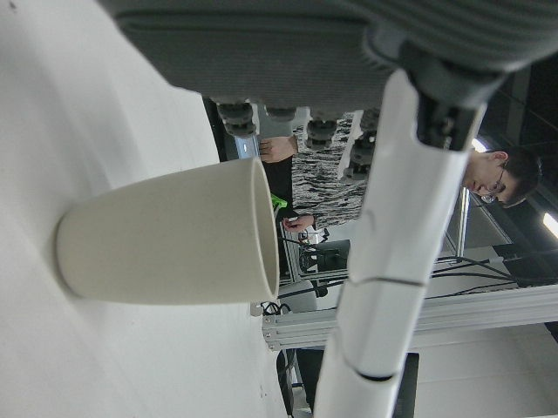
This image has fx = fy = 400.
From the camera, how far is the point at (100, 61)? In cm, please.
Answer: The point at (100, 61) sits about 27.9 cm away.
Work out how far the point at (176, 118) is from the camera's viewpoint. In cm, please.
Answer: Looks like 42.3 cm.
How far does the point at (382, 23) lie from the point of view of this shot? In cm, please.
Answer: Its depth is about 6.1 cm.
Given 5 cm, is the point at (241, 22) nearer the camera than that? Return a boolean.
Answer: false
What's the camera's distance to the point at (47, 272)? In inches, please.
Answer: 7.8 in.
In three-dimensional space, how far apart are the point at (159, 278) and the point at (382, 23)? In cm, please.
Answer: Straight line: 16.5 cm.
